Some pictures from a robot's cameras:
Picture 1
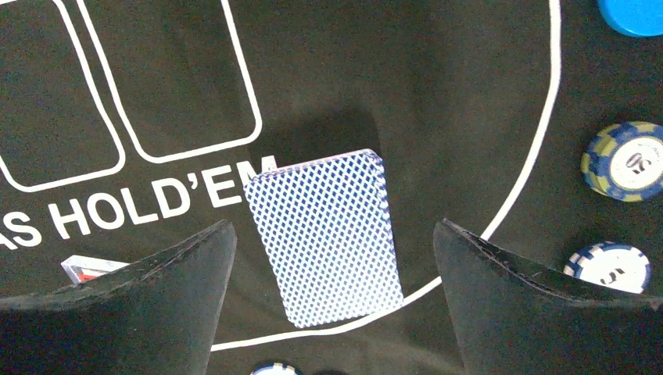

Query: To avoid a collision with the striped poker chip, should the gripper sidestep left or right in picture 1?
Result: Left
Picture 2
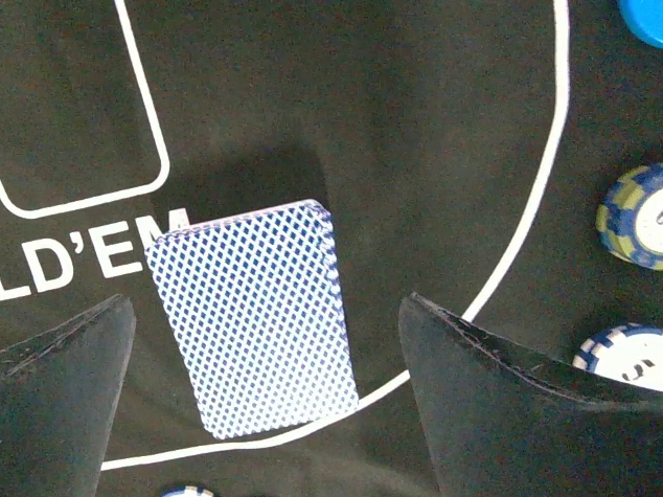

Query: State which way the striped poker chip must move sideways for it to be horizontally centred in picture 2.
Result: Left
